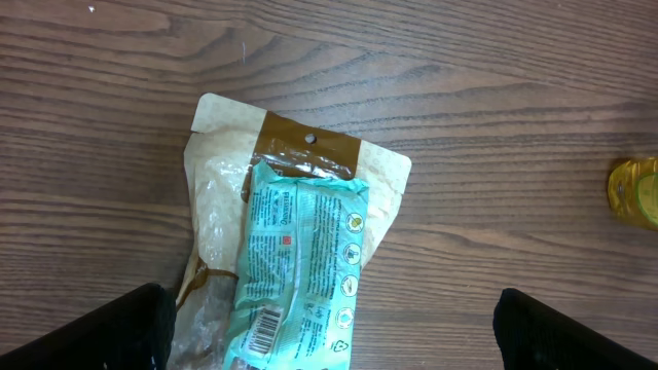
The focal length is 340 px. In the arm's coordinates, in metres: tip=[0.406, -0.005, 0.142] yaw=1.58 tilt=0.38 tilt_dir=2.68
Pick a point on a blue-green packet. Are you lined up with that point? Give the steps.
Blue-green packet: at (299, 258)
Spot straight below the gripper: (296, 220)
Gap right in the image ≈ 0.002 m
Gap up in the image ≈ -0.022 m
Image right, in the arm's axes = (cos(yaw), sin(yaw)) = (cos(1.58), sin(1.58)) = (-0.009, 1.000)
Image up, in the arm's axes = (-sin(yaw), cos(yaw)) = (-1.000, -0.009)
Move = gap right · image right + gap up · image up = 0.002 · (-0.009, 1.000) + (-0.022) · (-1.000, -0.009) = (0.022, 0.002) m
New position = tip + move = (0.406, -0.005) + (0.022, 0.002) = (0.428, -0.003) m
Length of the move = √(0.022² + 0.002²) = 0.022 m
Lined up (within 0.02 m)? 0.022 ≥ 0.02, so no
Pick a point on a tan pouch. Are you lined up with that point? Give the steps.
Tan pouch: at (221, 195)
Spot straight below the gripper: (296, 220)
Gap right in the image ≈ -0.045 m
Gap up in the image ≈ 0.013 m
Image right, in the arm's axes = (cos(yaw), sin(yaw)) = (cos(1.58), sin(1.58)) = (-0.009, 1.000)
Image up, in the arm's axes = (-sin(yaw), cos(yaw)) = (-1.000, -0.009)
Move = gap right · image right + gap up · image up = -0.045 · (-0.009, 1.000) + 0.013 · (-1.000, -0.009) = (-0.013, -0.045) m
New position = tip + move = (0.406, -0.005) + (-0.013, -0.045) = (0.393, -0.050) m
Length of the move = √((-0.013)² + (-0.045)²) = 0.047 m
Lined up (within 0.02 m)? 0.047 ≥ 0.02, so no
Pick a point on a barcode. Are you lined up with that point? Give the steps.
Barcode: at (268, 329)
Spot straight below the gripper: (296, 220)
Gap right in the image ≈ -0.017 m
Gap up in the image ≈ -0.063 m
Image right, in the arm's axes = (cos(yaw), sin(yaw)) = (cos(1.58), sin(1.58)) = (-0.009, 1.000)
Image up, in the arm's axes = (-sin(yaw), cos(yaw)) = (-1.000, -0.009)
Move = gap right · image right + gap up · image up = -0.017 · (-0.009, 1.000) + (-0.063) · (-1.000, -0.009) = (0.063, -0.016) m
New position = tip + move = (0.406, -0.005) + (0.063, -0.016) = (0.469, -0.021) m
Length of the move = √(0.063² + (-0.016)²) = 0.065 m
Lined up (within 0.02 m)? 0.065 ≥ 0.02, so no
